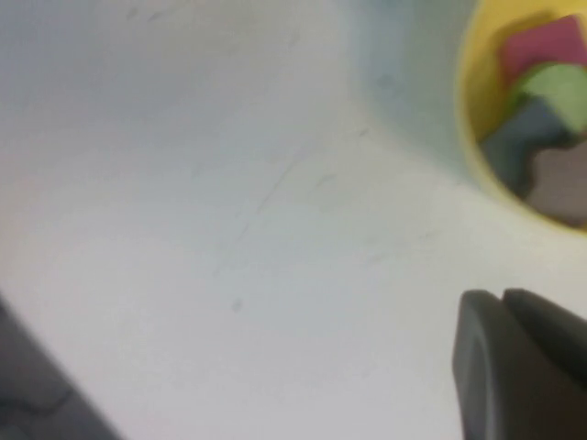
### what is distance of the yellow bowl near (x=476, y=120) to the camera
The yellow bowl near (x=476, y=120) appears at a camera distance of 0.233 m.

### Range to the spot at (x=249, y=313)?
From the lens, the spot at (x=249, y=313) is about 0.246 m away.

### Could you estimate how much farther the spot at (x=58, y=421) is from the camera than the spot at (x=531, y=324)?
The spot at (x=58, y=421) is farther from the camera than the spot at (x=531, y=324) by 0.150 m.

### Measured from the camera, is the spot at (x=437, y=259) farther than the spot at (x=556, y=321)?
yes

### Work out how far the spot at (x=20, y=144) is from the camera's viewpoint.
The camera's distance to the spot at (x=20, y=144) comes out to 0.259 m.

